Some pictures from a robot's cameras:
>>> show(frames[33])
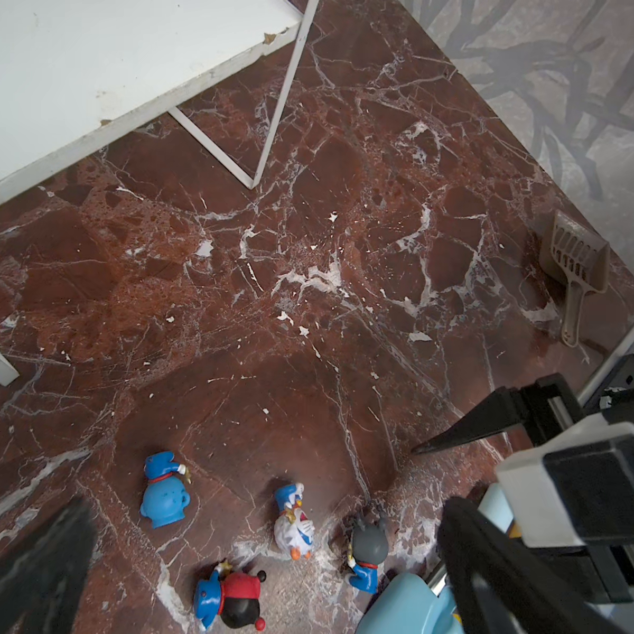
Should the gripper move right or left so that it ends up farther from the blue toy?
Right.
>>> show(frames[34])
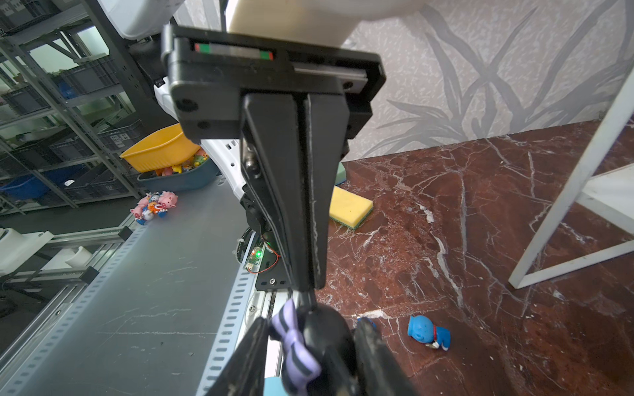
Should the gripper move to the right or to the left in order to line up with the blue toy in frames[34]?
Right.
